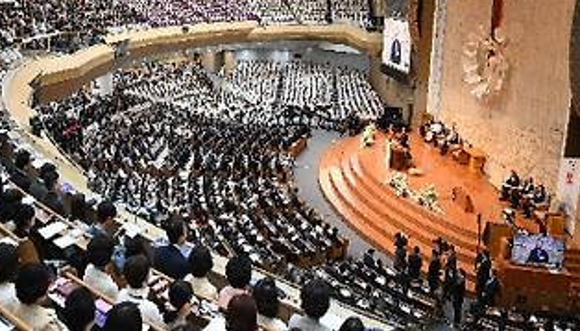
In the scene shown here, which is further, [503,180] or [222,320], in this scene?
[503,180]

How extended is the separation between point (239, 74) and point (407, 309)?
102 feet

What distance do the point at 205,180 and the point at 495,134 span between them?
23.9 ft

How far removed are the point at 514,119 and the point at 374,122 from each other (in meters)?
8.46

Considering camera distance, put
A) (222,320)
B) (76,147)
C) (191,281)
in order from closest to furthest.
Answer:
1. (222,320)
2. (191,281)
3. (76,147)

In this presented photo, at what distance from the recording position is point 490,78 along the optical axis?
1715 centimetres

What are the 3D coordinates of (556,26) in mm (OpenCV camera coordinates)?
(5360, -2812, 14392)

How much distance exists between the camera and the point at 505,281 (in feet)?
37.2

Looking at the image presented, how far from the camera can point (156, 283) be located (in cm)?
495

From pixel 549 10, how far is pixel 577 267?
5571 millimetres

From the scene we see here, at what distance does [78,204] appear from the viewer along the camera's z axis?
279 inches

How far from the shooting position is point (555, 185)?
1424 cm

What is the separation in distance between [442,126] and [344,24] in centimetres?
1836

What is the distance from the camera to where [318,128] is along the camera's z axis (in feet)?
88.2

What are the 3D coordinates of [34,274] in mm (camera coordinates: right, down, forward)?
(-1486, 633, 3608)

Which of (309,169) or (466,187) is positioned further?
(309,169)

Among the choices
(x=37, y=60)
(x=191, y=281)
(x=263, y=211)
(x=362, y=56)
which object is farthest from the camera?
(x=362, y=56)

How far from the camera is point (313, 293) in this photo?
4250 mm

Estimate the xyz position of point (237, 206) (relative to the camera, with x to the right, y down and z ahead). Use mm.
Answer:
(-1159, 876, 13962)

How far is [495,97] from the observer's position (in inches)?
676

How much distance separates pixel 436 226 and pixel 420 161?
5.06m

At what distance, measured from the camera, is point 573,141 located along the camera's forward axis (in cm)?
1234

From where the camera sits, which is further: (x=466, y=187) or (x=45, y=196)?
(x=466, y=187)
